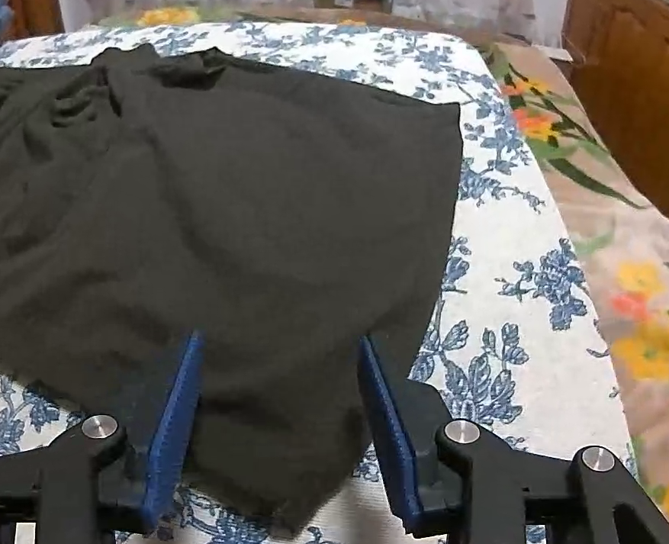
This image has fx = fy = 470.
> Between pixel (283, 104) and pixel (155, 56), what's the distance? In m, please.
About 0.145 meters
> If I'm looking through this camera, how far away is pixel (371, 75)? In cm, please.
About 33.1 centimeters
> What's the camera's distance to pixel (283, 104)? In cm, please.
About 28.4 centimeters
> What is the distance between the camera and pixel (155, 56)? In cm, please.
About 33.8 centimeters
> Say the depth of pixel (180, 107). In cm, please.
About 27.0 centimeters
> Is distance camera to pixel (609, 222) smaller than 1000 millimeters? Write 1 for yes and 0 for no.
1
